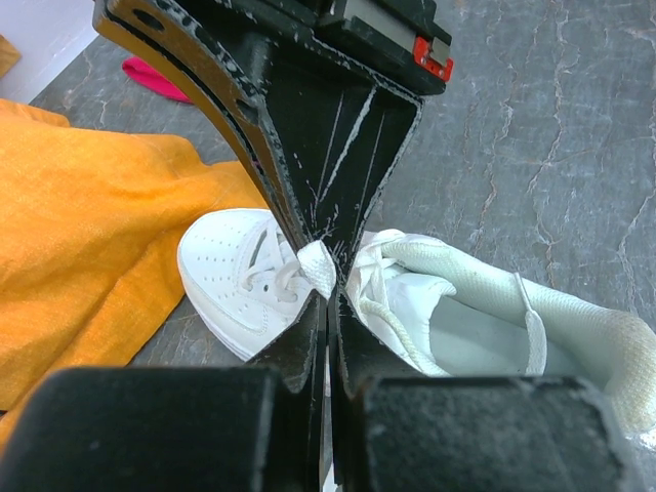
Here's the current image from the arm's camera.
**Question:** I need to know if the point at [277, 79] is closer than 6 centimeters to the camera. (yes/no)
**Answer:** No.

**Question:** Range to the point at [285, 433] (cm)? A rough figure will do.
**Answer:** 4 centimeters.

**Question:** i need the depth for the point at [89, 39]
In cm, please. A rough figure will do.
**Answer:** 52 centimeters.

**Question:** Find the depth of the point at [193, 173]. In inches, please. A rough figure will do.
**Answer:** 14 inches.

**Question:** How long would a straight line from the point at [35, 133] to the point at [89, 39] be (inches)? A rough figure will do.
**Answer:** 13 inches.

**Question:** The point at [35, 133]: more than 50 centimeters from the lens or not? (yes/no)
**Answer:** No.

